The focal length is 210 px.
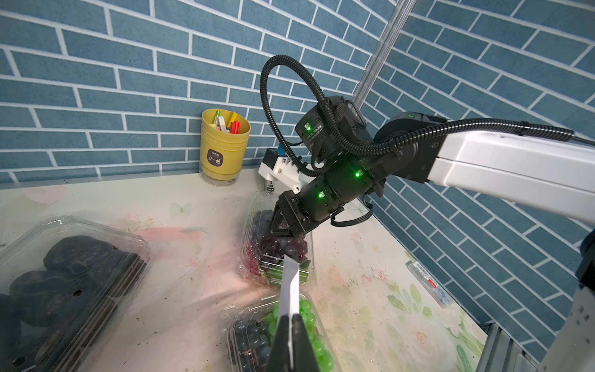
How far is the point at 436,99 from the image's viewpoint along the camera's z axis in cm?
61.3

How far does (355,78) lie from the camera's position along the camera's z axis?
28.88 inches

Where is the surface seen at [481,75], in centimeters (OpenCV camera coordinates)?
(49.0, -29.7, 53.5)

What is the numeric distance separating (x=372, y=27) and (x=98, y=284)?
85.6cm

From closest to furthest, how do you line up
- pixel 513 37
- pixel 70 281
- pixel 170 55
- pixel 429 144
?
pixel 429 144 → pixel 70 281 → pixel 170 55 → pixel 513 37

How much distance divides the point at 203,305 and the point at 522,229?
2.435 feet

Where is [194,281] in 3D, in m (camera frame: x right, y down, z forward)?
(-0.174, 0.140, 0.379)

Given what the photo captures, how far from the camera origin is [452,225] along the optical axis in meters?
0.62

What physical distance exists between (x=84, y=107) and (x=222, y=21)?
0.31 m

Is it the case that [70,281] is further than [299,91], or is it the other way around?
[299,91]

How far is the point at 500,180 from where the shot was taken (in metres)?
0.19

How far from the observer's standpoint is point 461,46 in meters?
0.56

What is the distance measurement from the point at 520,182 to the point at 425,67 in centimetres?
59.8

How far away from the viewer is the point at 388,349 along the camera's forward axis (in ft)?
1.39

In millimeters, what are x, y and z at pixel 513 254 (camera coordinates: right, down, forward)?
(568, 129, 530)

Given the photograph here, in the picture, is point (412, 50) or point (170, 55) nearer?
point (170, 55)

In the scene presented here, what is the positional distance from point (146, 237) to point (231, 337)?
239 millimetres

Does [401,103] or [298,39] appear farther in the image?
[401,103]

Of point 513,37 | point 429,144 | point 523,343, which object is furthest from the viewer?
point 523,343

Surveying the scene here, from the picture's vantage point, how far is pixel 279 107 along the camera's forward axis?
63.8 cm

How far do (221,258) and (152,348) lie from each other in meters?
0.16

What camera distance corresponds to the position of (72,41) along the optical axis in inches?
13.13

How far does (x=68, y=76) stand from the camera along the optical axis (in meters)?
0.35
